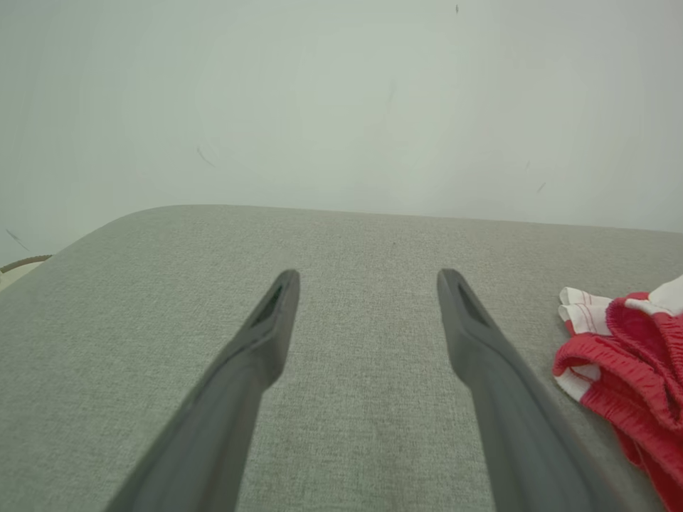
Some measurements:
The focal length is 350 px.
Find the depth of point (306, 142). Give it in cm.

roughly 53.5 cm

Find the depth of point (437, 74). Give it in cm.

roughly 46.7 cm

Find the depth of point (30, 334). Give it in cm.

roughly 25.4 cm

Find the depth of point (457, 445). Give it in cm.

roughly 17.3 cm

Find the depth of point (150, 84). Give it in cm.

roughly 52.5 cm

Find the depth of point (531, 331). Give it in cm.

roughly 23.3 cm

